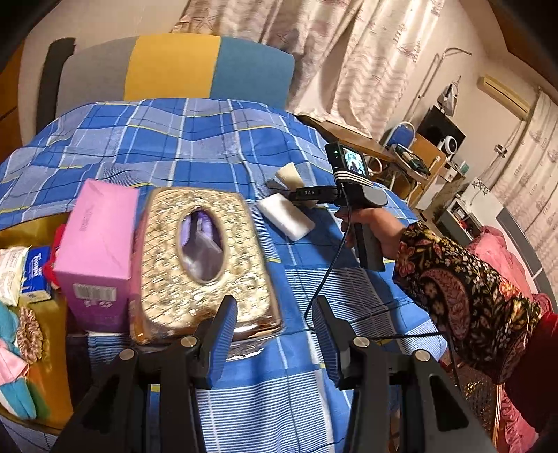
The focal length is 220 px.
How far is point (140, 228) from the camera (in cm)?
16.4
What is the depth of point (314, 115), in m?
1.040
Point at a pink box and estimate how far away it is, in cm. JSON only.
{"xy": [91, 266], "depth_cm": 10.2}
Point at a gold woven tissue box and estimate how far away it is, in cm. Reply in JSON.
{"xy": [177, 291], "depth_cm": 13.7}
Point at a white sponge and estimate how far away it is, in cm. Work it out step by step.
Pixel: (281, 213)
Endpoints: (265, 198), (306, 234)
Span in pixels = √((306 - 265)² + (234 - 198)²) = 55 px
Physical span ≈ 9.8 cm
Depth = focal length · physical span / span in pixels = 220 · 9.8 / 55 = 39.2 cm
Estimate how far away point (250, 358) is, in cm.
21.2
